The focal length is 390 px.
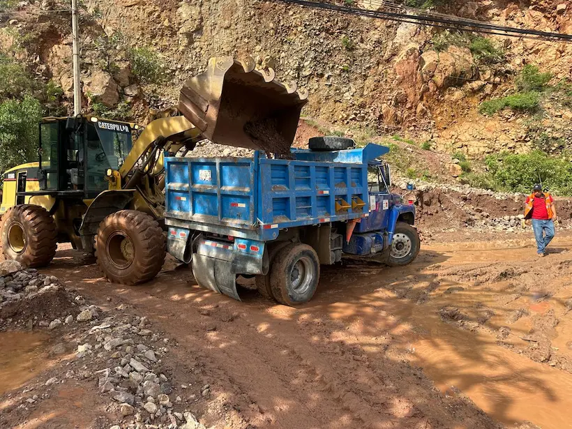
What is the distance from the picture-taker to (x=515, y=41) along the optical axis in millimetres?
24281

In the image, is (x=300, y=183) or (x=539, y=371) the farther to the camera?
(x=300, y=183)

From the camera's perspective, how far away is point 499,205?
14727 millimetres

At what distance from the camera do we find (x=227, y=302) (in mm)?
5449

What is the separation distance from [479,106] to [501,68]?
3.20 meters

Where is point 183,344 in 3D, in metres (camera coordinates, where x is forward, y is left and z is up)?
(4.10, 1.08, -1.38)

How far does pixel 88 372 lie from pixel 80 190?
483 centimetres

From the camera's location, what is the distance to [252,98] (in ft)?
20.6

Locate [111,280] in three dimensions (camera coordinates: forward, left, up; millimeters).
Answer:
(6336, 2845, -1072)

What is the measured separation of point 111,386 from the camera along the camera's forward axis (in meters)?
2.97

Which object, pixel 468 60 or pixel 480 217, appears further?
pixel 468 60

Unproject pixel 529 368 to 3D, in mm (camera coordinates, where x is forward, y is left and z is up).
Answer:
(3967, -2488, -1578)

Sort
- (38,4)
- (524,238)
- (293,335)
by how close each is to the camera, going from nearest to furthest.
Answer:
1. (293,335)
2. (524,238)
3. (38,4)

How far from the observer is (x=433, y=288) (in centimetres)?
663

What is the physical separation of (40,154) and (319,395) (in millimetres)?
6972

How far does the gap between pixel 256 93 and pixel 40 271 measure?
16.9 feet

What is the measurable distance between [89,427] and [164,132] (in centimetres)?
500

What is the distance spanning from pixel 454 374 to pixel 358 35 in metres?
24.9

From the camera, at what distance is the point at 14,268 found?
5703 mm

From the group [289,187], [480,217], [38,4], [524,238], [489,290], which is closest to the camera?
[289,187]

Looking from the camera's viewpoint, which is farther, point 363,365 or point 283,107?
point 283,107

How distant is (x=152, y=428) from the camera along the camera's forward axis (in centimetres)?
264

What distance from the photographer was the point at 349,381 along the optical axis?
361 cm
